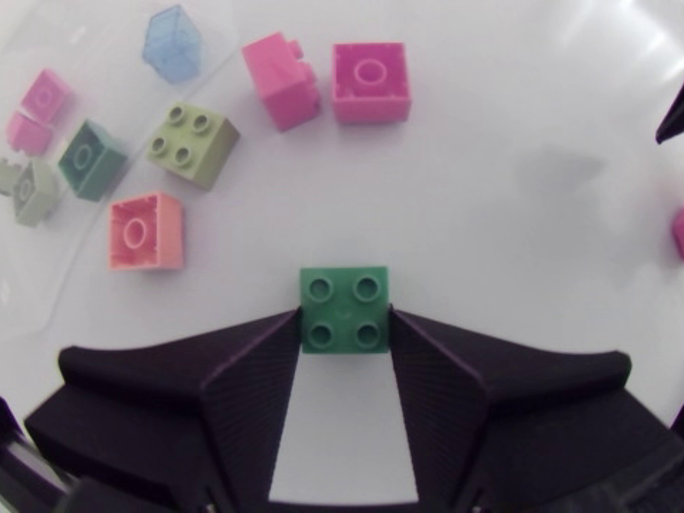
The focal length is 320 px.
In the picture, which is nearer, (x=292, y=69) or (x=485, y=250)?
(x=292, y=69)

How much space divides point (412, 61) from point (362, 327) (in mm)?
127

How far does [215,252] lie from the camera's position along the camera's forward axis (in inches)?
5.41

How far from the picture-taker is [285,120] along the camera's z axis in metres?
0.131

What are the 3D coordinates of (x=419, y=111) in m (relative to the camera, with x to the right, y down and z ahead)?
(0.036, -0.066, 0.135)

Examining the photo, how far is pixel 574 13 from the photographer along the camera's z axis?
0.131 metres

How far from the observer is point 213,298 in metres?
0.136

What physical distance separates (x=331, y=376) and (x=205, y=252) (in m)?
0.078

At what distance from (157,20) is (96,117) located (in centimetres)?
8.1

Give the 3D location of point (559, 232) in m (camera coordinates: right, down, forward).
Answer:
(0.101, -0.009, 0.126)

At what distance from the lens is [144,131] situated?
0.145m

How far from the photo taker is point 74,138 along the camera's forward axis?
4.81 inches

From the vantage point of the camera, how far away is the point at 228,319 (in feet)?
0.444

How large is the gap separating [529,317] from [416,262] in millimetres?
59

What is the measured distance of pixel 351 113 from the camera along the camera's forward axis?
0.124 meters

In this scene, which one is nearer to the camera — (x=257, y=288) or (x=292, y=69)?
(x=292, y=69)
